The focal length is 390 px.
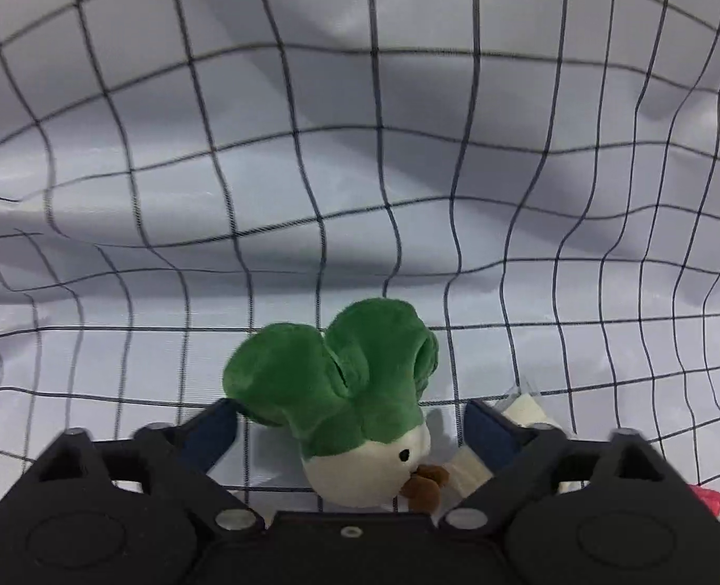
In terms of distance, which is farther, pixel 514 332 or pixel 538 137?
pixel 514 332

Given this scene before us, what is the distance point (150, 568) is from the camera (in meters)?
0.04

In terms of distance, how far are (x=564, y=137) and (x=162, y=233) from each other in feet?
0.66

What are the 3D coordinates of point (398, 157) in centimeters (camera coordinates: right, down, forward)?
(1.7, -6.1, 17.0)

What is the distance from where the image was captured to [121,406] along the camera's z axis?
156mm

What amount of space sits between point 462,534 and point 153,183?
0.536 ft

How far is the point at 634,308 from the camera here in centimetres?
21.1

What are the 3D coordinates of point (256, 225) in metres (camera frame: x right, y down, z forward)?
(-0.047, -0.031, 0.174)

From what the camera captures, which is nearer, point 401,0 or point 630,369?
point 401,0

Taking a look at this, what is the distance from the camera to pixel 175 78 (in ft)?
0.42

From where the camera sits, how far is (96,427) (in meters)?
0.15

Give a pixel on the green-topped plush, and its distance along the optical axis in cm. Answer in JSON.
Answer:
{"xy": [350, 401], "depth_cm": 11.7}

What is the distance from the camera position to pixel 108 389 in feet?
0.52

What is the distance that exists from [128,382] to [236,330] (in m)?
0.06

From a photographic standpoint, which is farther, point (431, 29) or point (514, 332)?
point (514, 332)

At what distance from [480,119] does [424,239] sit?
0.226 feet

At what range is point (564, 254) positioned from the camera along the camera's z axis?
0.22 metres

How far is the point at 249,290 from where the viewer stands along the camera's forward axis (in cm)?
19.2
